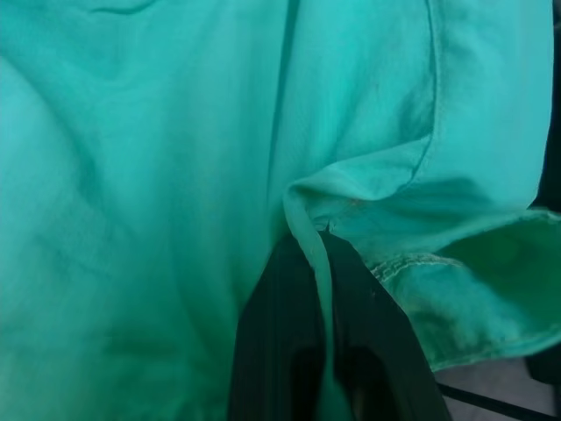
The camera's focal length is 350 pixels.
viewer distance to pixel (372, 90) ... 89 mm.
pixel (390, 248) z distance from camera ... 92 mm.
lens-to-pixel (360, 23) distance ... 89 mm.
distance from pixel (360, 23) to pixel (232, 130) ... 43 mm.
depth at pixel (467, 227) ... 90 mm.
